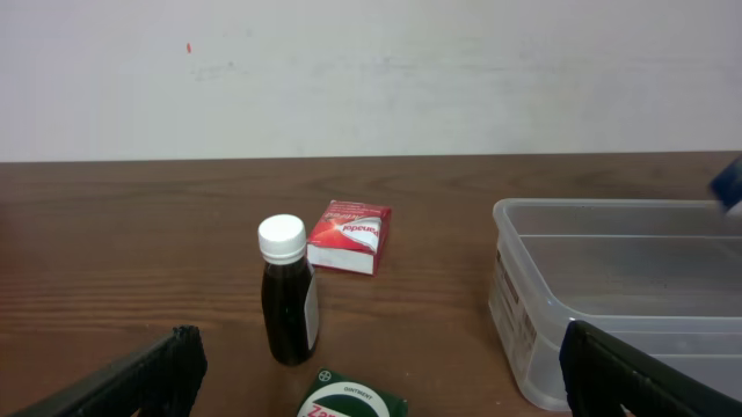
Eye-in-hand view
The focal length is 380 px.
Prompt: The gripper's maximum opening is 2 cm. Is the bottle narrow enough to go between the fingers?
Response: no

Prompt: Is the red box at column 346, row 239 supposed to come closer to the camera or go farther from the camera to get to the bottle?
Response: closer

